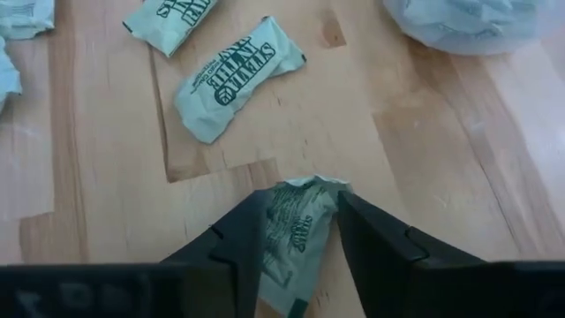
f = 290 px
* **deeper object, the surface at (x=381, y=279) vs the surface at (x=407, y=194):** The surface at (x=407, y=194)
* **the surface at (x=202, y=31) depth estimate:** 13.0cm
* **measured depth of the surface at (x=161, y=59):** 12.6cm
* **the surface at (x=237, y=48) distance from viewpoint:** 11.8cm
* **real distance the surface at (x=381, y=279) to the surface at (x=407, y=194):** 4.7cm
